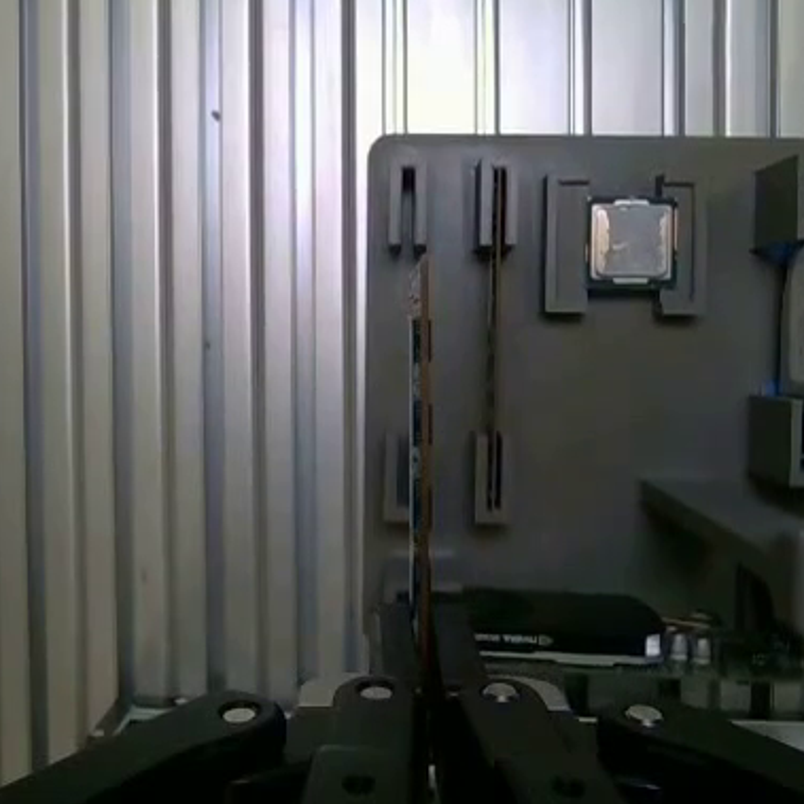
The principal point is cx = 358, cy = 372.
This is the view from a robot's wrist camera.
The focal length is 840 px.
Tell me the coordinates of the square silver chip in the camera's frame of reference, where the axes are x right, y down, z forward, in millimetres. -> (108, -57, 335)
